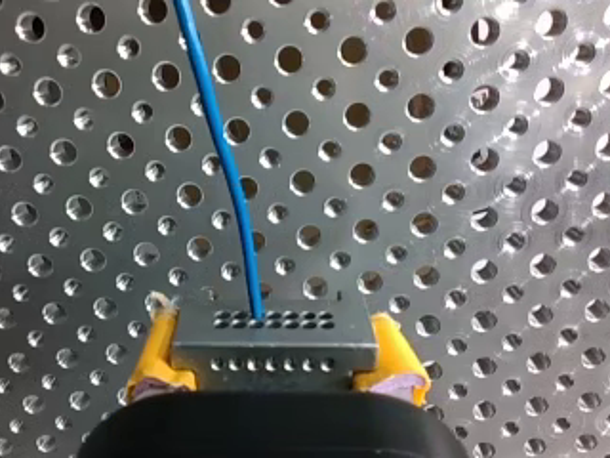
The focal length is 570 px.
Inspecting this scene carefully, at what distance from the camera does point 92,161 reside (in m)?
0.195

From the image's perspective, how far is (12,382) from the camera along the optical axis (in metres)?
0.224

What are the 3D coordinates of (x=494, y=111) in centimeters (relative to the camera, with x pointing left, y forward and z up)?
(-6.1, 19.1, 3.8)

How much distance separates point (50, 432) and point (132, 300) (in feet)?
0.242

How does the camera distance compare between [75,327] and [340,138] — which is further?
[75,327]

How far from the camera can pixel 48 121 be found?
0.622 ft

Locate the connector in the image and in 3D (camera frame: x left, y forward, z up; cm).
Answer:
(271,342), at (0.7, 11.6, -2.3)

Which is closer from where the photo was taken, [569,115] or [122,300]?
[569,115]

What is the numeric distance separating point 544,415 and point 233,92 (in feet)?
0.563

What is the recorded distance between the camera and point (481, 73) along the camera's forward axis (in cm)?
18.7

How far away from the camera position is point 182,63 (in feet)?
0.603

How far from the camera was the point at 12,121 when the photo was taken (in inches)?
7.46

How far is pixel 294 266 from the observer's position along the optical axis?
21.0 centimetres

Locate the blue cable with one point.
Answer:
(229, 172)

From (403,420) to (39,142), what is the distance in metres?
0.163

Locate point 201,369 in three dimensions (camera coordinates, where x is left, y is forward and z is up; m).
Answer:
(0.022, 0.119, -0.029)

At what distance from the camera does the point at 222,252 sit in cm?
20.7

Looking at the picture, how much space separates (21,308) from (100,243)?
43 millimetres

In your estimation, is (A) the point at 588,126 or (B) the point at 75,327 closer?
(A) the point at 588,126
